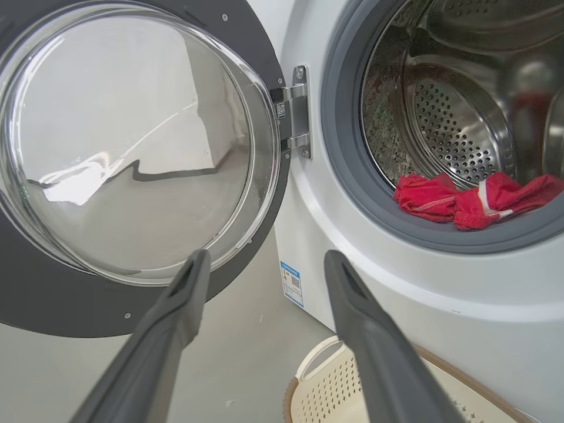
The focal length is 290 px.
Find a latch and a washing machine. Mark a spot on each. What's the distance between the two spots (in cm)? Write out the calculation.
Latch: at (290, 96), depth: about 42.5 cm
Washing machine: at (327, 99), depth: about 40.4 cm
Offset in the image plane: about 5.1 cm
Depth offset = 42.5 - 40.4 = 2.1 cm
Straight-line distance = sqrt(offset in the image plane^2 + depth offset^2) = sqrt(5.1^2 + 2.1^2) = 5.5 cm
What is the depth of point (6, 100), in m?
0.245
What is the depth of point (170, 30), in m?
0.312
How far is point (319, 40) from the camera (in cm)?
37.5
